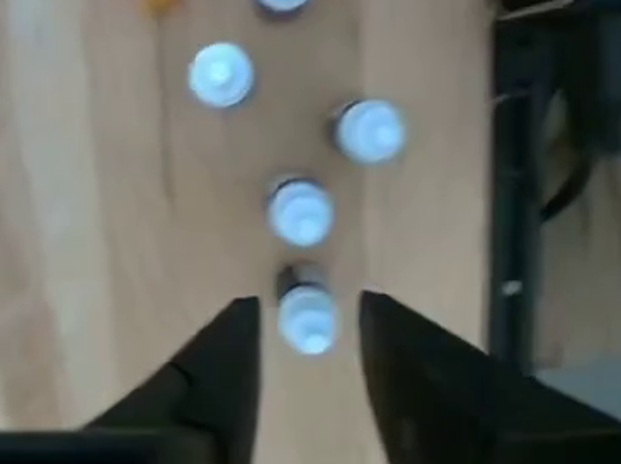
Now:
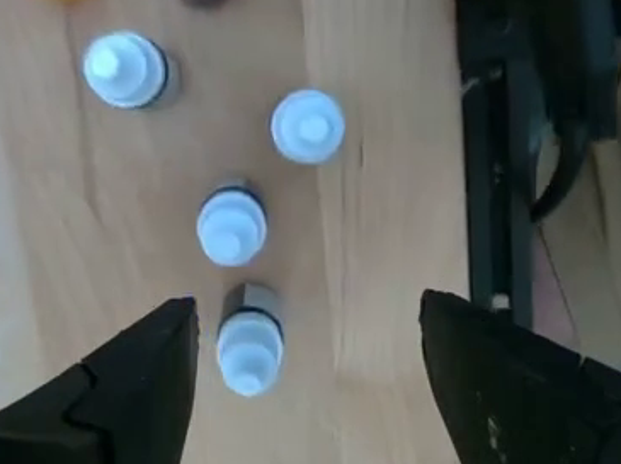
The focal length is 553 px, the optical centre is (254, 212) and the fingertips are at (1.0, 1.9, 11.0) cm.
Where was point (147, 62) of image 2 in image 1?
[245, 70]
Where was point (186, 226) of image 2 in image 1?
[250, 212]
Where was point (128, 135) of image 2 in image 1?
[204, 129]
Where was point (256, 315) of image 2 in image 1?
[313, 289]
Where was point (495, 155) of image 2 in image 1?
[514, 161]
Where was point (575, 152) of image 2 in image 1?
[590, 160]
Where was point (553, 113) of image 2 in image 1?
[573, 128]
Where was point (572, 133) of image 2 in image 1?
[587, 145]
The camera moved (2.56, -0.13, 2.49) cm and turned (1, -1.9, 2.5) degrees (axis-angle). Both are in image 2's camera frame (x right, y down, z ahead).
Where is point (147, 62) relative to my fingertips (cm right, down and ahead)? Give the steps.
Match in image 1: (245, 70)
Lens distortion: small
Without the rotation = (245, 70) rotated by (-1, 1.9, -2.5) degrees = (257, 80)
Parallax in x = 257 - 147 = 110 px
Pixels from centre = 257 - 254 = 3 px
Depth = (focal length × move right - pixels from centre × move ahead) / parallax = (553 × 2.56 - 3 × 2.49) / 110 = (1415.68 - 7.47) / 110 = 1408.21 / 110 = 12.8 cm
Right of the camera = (x - centre x) × depth / focal length = (147 - 254) × 12.8 / 553 = -2.5 cm
Down from the camera = (y - centre y) × depth / focal length = (62 - 212) × 12.8 / 553 = -3.5 cm
From the fingertips = (right, down, depth) - fingertips = (-2.5, -3.5, 12.8) - (1.0, 1.9, 11.0) = (-3.5, -5.4, 1.8) cm
Between the fingers? no
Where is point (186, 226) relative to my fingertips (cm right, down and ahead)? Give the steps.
Match in image 1: (250, 212)
Lens distortion: small
Without the rotation = (250, 212) rotated by (-1, 1.9, -2.5) degrees = (269, 221)
Parallax in x = 269 - 186 = 83 px
Pixels from centre = 269 - 254 = 15 px
Depth = (focal length × move right - pixels from centre × move ahead) / parallax = (553 × 2.56 - 15 × 2.49) / 83 = (1415.68 - 37.35) / 83 = 1378.33 / 83 = 16.6 cm
Right of the camera = (x - centre x) × depth / focal length = (186 - 254) × 16.6 / 553 = -2.0 cm
Down from the camera = (y - centre y) × depth / focal length = (226 - 212) × 16.6 / 553 = 0.4 cm
From the fingertips = (right, down, depth) - fingertips = (-2.0, 0.4, 16.6) - (1.0, 1.9, 11.0) = (-3.0, -1.5, 5.6) cm
Between the fingers? no
